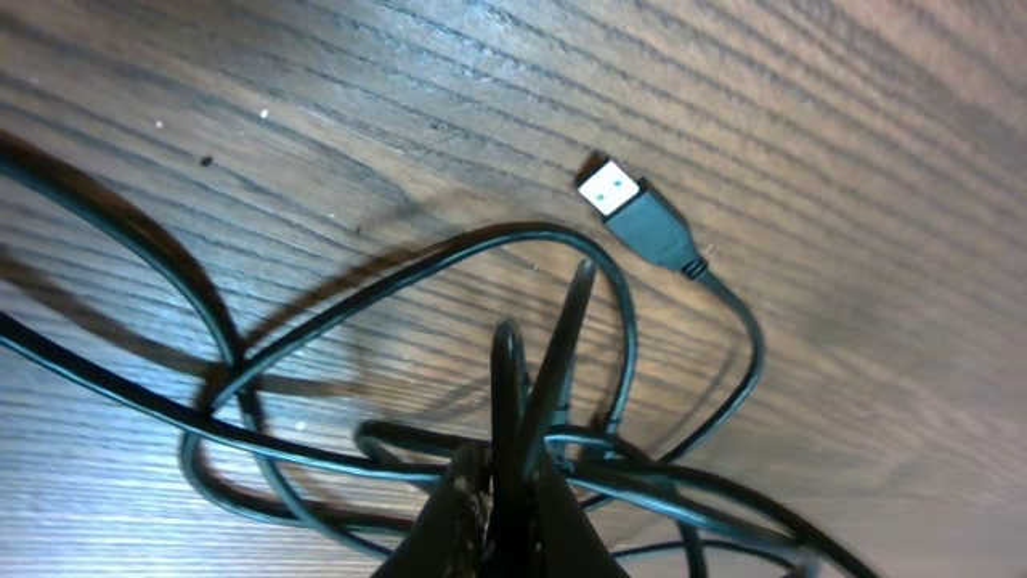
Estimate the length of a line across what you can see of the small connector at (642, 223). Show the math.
Physical span ≈ 1.6 cm
Opposite edges: (624, 242), (665, 201)
Span in the image = √((665 − 624)² + (242 − 201)²) = 58 px
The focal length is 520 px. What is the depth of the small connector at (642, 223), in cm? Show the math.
Depth = focal length × physical span / span in the image = 520 × 1.6 / 58 = 14.3 cm
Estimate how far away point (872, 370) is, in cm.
25.3
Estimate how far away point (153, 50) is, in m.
0.096
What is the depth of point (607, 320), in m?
0.172
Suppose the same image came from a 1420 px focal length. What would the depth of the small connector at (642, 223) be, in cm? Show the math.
Depth = focal length × physical span / span in the image = 1420 × 1.6 / 58 = 39.2 cm
